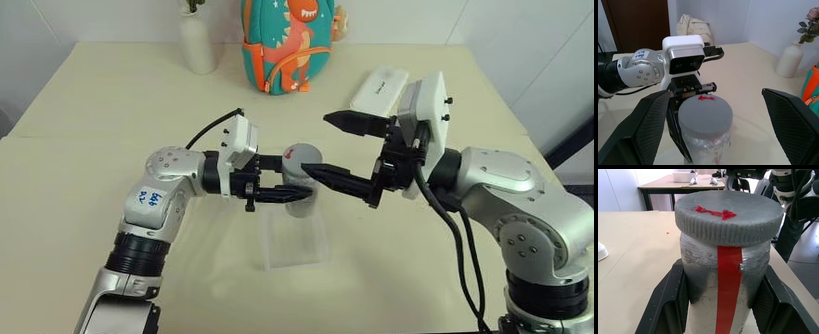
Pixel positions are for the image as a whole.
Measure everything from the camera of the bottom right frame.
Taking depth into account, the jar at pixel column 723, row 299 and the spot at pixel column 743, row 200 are 0.05 metres apart.
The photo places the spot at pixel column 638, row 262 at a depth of 0.30 metres.
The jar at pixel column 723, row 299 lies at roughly 0.06 metres from the camera.
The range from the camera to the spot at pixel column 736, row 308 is 0.07 metres.
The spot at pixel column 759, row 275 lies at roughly 0.06 metres from the camera.
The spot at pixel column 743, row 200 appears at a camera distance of 0.07 metres.
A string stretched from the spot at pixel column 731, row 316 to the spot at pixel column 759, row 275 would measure 0.03 metres.
